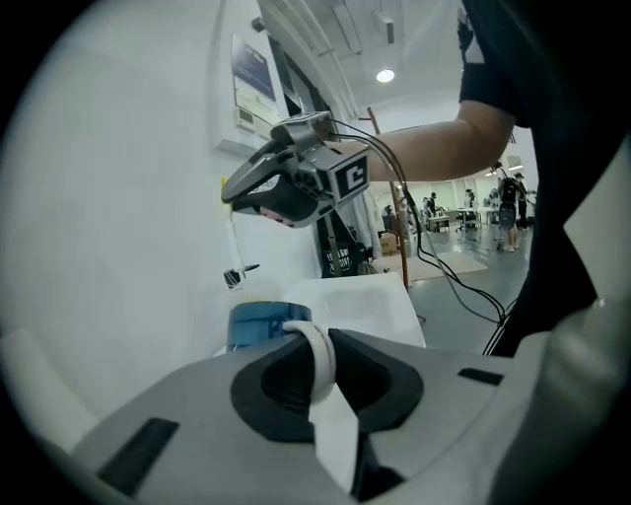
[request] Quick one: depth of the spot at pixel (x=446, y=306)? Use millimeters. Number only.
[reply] 1533
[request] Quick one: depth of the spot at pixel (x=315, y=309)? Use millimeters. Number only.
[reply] 466
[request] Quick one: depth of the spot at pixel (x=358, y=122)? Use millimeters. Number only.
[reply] 4518
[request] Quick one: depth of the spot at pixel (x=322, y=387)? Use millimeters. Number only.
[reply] 82
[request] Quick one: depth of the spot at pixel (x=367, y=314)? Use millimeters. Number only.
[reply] 444
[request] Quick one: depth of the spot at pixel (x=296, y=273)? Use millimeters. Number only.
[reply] 638
